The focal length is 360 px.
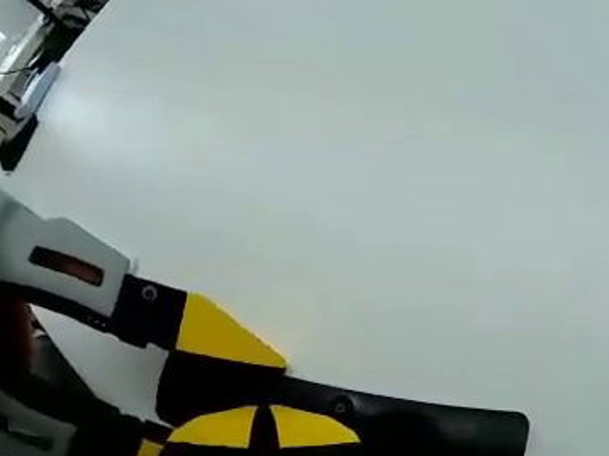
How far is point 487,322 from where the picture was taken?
0.379ft

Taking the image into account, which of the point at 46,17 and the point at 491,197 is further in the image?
the point at 46,17

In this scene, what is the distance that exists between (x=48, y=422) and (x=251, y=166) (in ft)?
0.513

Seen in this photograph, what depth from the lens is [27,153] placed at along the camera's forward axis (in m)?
0.402

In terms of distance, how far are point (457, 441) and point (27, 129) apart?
61.4 cm

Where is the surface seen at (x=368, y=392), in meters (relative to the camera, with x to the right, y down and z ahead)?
(0.025, 0.061, 0.122)

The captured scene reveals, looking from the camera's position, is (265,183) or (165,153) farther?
(165,153)

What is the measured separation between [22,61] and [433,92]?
2.209 metres

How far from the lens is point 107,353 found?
18.1 centimetres

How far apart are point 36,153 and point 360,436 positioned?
0.501 meters

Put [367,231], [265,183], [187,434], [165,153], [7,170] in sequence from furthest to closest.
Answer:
1. [7,170]
2. [165,153]
3. [265,183]
4. [367,231]
5. [187,434]

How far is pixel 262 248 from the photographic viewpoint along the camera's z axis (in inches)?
6.56

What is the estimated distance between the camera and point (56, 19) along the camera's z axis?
1.364m

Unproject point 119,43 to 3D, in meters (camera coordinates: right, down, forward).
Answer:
(-0.243, -0.258, 0.393)

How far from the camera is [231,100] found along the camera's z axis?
0.729ft

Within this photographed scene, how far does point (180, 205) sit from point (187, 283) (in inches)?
2.00

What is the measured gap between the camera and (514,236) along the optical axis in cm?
12.3

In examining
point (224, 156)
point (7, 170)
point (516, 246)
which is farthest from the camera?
point (7, 170)

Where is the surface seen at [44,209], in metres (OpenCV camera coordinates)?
(-0.261, -0.022, 0.293)

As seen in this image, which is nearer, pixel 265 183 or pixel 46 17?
pixel 265 183

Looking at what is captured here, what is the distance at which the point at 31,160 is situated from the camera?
1.243ft

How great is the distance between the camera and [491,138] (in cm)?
14.2

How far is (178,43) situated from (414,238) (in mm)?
294
